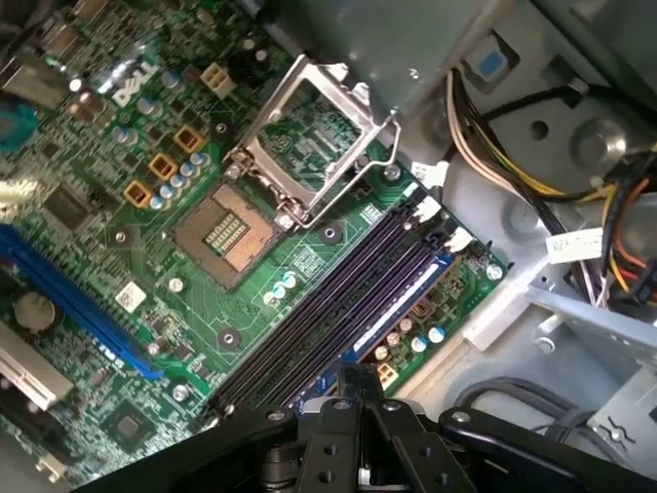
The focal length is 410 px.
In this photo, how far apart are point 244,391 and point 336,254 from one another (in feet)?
0.27

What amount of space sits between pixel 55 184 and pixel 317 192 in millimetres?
133

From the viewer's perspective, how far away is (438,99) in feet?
0.68

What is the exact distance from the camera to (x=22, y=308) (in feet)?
0.66

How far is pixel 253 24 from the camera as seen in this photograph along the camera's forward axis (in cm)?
19.6

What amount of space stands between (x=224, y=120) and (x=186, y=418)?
15.4 cm

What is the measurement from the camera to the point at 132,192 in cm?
19.6

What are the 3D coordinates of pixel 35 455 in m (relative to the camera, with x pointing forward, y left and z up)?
(0.211, 0.155, -0.107)

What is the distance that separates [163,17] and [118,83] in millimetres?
39

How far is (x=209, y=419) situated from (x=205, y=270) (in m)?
0.08

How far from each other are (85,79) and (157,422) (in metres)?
0.18

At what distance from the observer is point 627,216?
17.4 cm

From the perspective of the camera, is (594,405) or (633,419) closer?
(633,419)

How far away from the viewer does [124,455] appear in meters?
0.21

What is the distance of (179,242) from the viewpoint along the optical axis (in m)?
0.20

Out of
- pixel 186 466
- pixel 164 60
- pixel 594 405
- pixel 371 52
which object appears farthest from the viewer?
pixel 594 405

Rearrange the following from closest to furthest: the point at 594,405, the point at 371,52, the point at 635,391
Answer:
the point at 371,52 → the point at 635,391 → the point at 594,405

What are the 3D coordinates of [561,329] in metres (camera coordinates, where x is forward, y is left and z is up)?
(0.221, -0.127, -0.043)

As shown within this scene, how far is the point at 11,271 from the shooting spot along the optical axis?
0.662ft

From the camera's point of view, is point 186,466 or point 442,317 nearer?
point 186,466

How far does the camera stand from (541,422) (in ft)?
0.74

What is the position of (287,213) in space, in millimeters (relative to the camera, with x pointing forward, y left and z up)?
(199, 20, 19)

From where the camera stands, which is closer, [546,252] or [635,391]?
[635,391]
